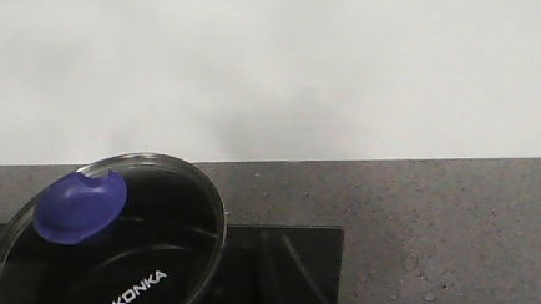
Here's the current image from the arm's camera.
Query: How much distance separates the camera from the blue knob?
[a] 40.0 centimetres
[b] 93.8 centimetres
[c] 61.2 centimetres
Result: a
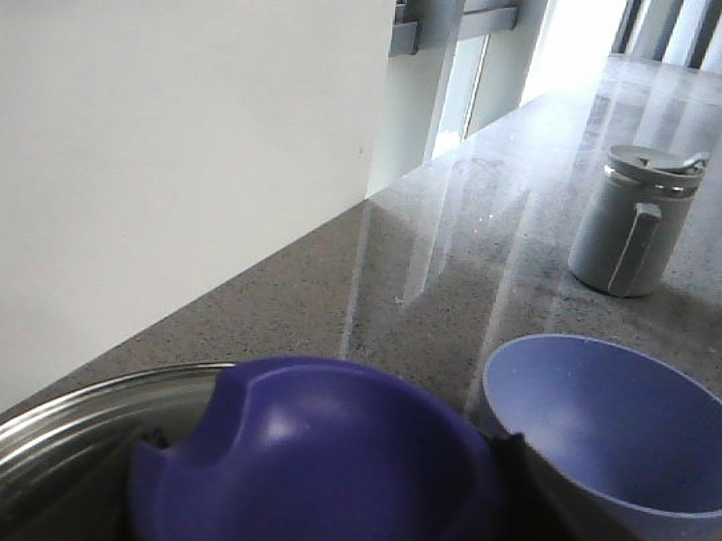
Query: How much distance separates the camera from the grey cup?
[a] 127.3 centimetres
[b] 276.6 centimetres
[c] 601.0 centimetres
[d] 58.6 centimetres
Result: d
